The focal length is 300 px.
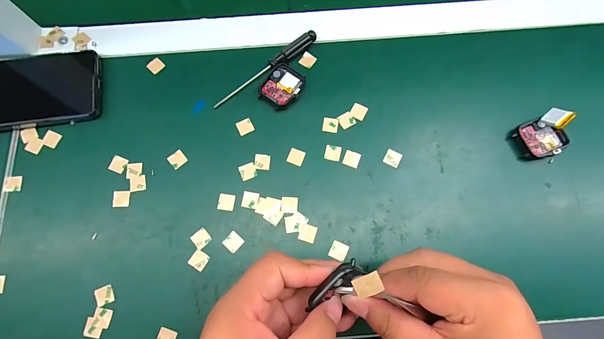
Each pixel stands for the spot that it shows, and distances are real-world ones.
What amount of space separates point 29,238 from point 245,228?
0.20 m

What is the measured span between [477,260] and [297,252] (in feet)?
0.55

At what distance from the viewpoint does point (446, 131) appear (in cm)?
30.8

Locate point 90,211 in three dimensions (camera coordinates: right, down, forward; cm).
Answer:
(-20.5, 4.0, 29.1)

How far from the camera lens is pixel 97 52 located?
1.086 feet

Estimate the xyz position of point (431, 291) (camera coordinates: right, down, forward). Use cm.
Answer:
(7.5, 7.1, 17.5)

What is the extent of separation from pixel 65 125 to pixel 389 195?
13.49 inches

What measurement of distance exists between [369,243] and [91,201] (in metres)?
0.27

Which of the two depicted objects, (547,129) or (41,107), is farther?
(41,107)

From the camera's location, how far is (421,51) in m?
0.32

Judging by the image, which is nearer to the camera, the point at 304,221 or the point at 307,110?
the point at 304,221

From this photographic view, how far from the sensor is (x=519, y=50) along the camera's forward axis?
32.5cm

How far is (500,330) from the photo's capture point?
0.15 meters

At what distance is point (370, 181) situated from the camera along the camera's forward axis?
0.30 m

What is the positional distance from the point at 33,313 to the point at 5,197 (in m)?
0.12

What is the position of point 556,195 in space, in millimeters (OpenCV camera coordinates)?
(250, 25, 295)

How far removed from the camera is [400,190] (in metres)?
0.29

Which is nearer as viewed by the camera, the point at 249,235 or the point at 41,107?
the point at 249,235

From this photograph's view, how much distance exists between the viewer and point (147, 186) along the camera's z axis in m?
0.30

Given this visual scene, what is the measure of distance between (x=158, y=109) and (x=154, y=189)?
3.38 inches

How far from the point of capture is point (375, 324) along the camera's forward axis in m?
0.19
